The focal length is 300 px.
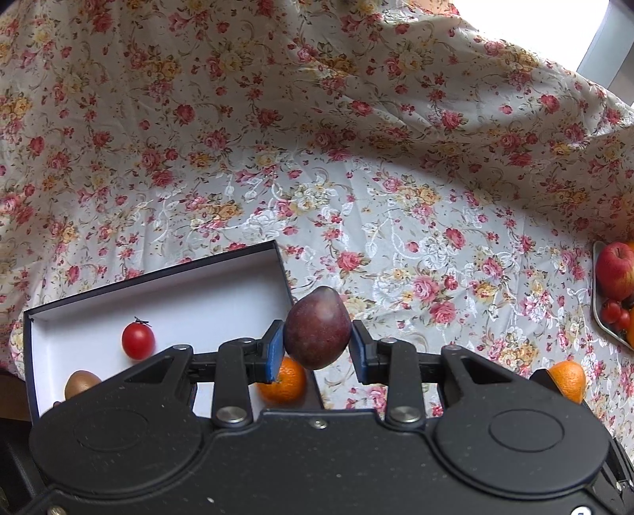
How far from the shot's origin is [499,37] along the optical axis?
226 millimetres

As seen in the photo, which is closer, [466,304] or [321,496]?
[321,496]

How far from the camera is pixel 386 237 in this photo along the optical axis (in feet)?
0.998

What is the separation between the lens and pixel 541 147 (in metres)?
0.265

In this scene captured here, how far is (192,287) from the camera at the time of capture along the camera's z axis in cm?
26.4

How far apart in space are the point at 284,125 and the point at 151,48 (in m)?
0.200

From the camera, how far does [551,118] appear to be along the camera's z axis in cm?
23.6

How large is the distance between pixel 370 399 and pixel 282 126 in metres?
0.326

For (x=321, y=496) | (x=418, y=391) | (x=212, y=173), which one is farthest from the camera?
(x=212, y=173)

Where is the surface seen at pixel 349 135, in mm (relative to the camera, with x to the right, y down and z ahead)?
(38, -156, 355)

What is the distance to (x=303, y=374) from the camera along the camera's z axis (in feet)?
0.720

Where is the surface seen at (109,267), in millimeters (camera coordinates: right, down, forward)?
(-243, 11, 279)

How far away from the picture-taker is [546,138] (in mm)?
255

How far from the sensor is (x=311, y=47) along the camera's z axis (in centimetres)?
26.6

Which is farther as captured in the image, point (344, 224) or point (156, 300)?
point (344, 224)

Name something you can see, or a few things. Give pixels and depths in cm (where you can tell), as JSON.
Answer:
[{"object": "cherry tomato", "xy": [138, 340], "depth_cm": 22.1}, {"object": "mandarin", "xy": [285, 380]}, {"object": "brown fruit", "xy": [81, 383], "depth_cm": 18.6}, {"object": "dark purple plum", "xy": [317, 327], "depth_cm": 12.8}, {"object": "tray", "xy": [606, 329]}]

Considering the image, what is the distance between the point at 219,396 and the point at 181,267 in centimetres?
19.7

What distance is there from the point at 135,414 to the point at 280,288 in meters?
0.216
